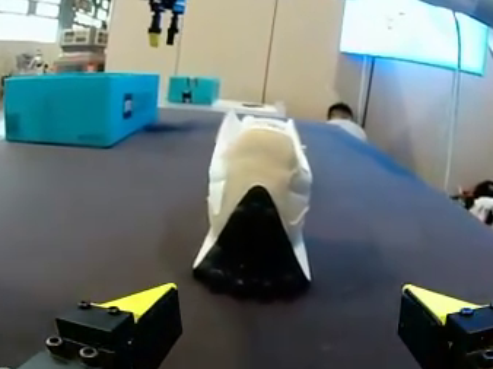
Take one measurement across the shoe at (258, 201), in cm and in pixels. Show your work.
Real size ≈ 7.6 cm
Opposite edges: (207, 201), (309, 202)
Size in the image = √((309 - 207)² + (202 - 201)²) = 102 px
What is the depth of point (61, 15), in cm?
451.4
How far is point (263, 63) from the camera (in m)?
2.348
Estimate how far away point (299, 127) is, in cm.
99.8
